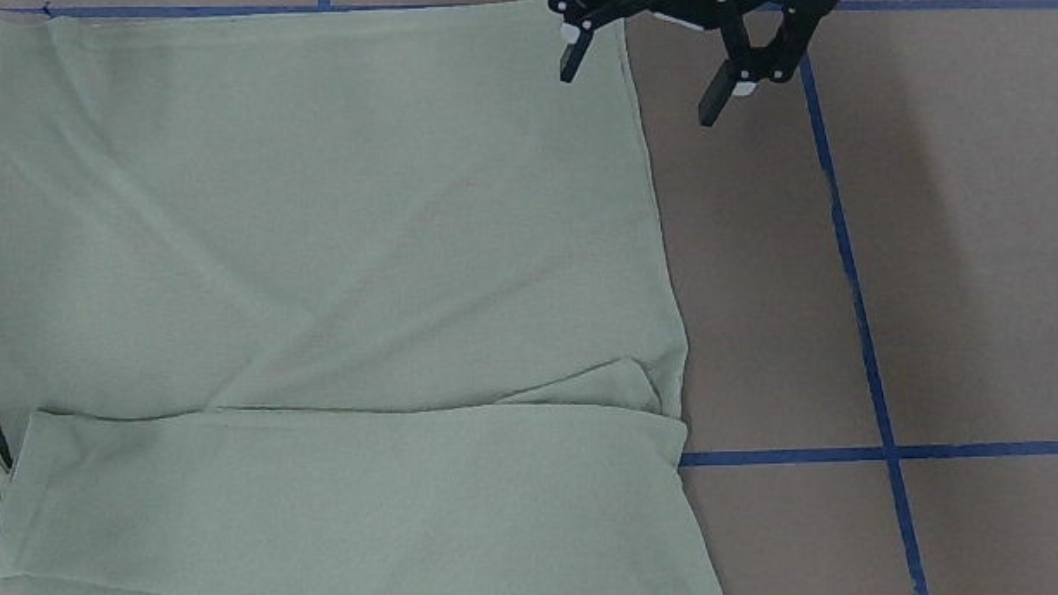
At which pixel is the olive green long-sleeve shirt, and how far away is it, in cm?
(348, 557), 80.0 cm
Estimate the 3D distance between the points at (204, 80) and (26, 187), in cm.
16.5
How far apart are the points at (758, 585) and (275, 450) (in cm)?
34.3
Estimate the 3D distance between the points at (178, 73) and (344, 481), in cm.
36.7
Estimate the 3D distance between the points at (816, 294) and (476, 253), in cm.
26.1
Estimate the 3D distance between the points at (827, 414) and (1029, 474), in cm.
14.5
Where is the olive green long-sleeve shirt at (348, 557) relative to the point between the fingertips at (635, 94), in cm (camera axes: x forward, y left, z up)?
6.6, 18.0, -29.9
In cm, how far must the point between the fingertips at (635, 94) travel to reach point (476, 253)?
21.5
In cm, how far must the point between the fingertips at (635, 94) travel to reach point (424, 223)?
22.8
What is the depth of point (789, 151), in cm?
96.5
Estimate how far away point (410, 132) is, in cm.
94.9
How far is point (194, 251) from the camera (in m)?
0.892
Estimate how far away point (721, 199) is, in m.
0.939
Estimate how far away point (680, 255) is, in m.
0.916
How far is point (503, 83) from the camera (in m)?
0.970
